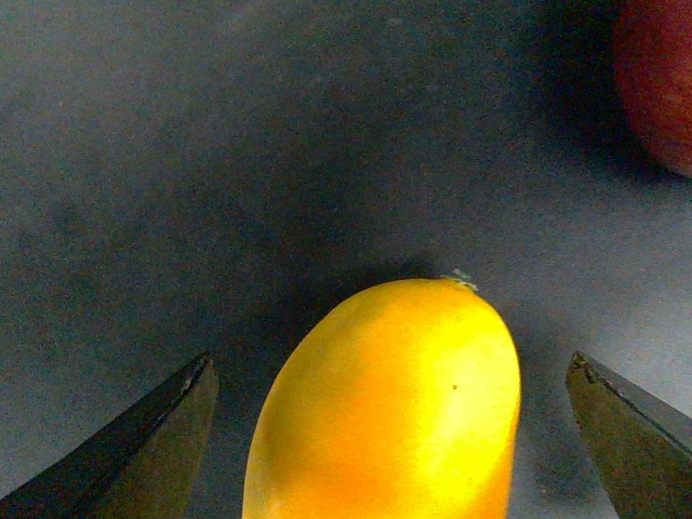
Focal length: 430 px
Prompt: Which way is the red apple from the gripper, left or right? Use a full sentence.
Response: To line up with the red apple, the gripper must shift right.

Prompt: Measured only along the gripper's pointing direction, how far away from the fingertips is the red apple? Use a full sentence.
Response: The along-axis distance from the fingertips to the red apple works out to 2.3 centimeters.

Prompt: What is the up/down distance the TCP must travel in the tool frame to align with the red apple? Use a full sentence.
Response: Relative to where the jaws point in the wrist view, the red apple is 6.6 centimeters up.

